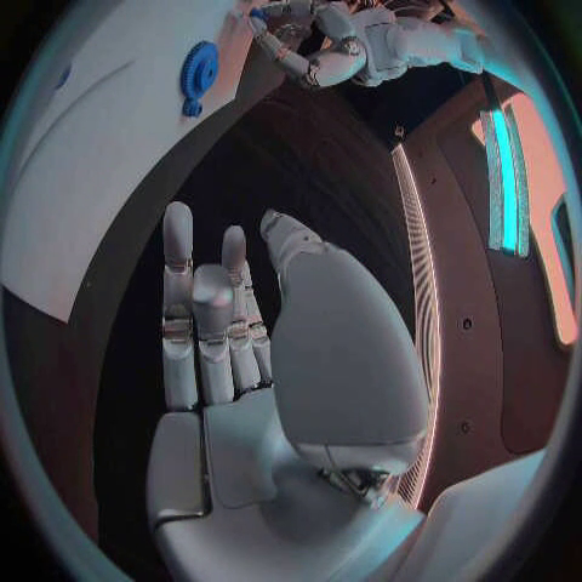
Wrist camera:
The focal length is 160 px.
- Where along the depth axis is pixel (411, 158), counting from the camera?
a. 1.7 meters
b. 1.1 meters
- a
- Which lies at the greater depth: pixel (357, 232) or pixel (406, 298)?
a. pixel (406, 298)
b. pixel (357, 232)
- a
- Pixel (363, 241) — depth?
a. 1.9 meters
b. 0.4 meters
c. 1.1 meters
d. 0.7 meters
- c
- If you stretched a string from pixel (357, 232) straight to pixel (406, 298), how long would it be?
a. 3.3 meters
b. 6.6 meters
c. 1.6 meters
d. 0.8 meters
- d
